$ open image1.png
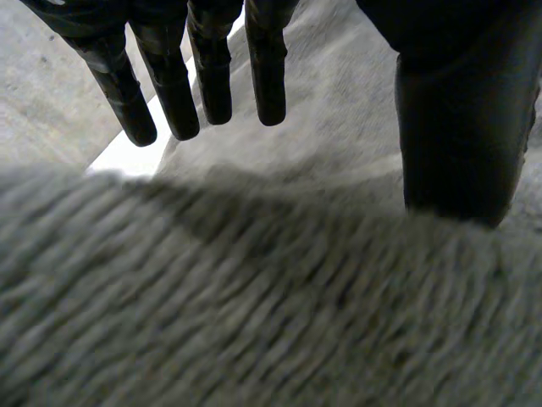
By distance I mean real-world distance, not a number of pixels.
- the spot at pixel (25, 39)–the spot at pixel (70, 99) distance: 97 millimetres
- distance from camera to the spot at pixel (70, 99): 540 millimetres
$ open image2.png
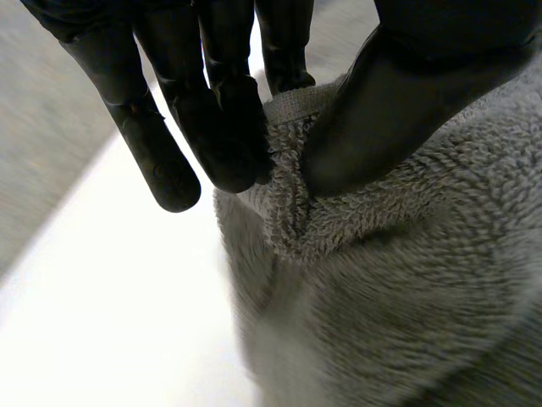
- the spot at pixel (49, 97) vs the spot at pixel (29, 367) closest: The spot at pixel (29, 367)
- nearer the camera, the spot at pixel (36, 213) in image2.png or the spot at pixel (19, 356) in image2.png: The spot at pixel (19, 356) in image2.png
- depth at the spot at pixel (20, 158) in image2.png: 510 millimetres
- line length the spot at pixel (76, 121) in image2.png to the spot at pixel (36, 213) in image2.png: 164 millimetres
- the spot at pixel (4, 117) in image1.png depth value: 477 millimetres
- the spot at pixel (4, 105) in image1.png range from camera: 478 millimetres
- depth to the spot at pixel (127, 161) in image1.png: 490 millimetres
